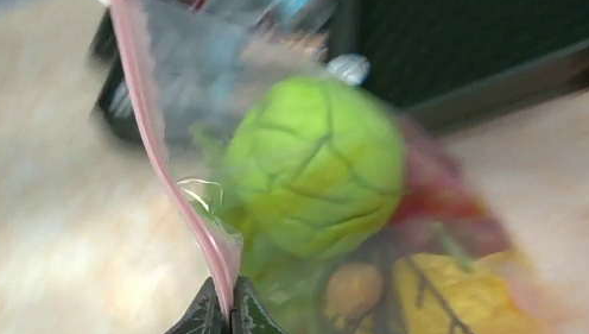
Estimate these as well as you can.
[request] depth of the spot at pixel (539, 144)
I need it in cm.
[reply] Maybe 48.1cm.
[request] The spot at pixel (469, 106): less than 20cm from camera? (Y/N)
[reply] N.
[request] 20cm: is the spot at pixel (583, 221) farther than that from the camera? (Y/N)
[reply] Y.
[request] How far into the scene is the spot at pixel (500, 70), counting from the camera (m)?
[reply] The depth is 0.375m.
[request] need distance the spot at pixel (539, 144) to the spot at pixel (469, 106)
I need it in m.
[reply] Somewhere around 0.148m.
